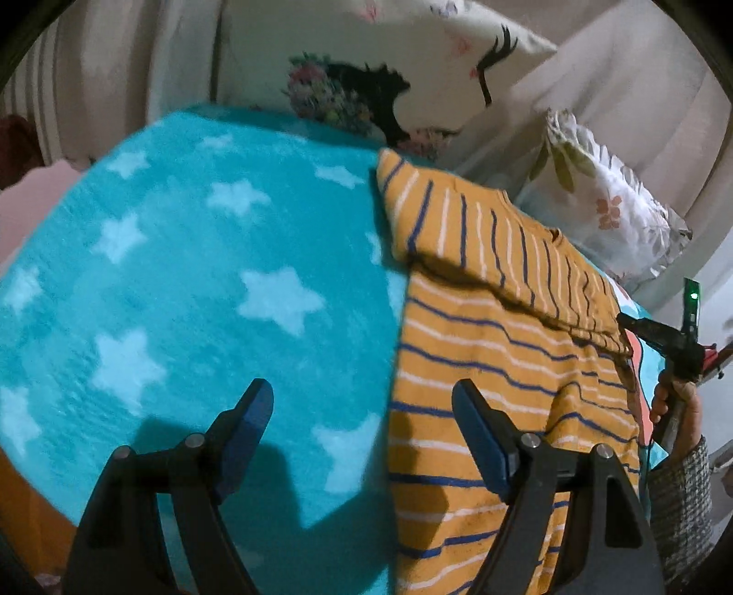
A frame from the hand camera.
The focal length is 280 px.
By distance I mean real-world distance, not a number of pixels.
the spot at pixel x=157, y=489 to the spot at pixel x=333, y=75 dist: 36.7 centimeters
the spot at pixel x=225, y=84 to the spot at pixel x=292, y=161 dist: 24.3 centimeters
the spot at pixel x=363, y=111 to the spot at pixel x=341, y=440 dist: 34.5 centimeters
distant one of the spot at pixel x=516, y=302, the spot at pixel x=341, y=440: The spot at pixel x=516, y=302
the spot at pixel x=157, y=489 depth from viewpoint: 5.2 centimeters
the spot at pixel x=333, y=75-the spot at pixel x=363, y=111 closer to camera: The spot at pixel x=333, y=75
viewer distance to the spot at pixel x=292, y=161: 26.3 centimeters
the spot at pixel x=225, y=84 distance to camera: 29.9 centimeters
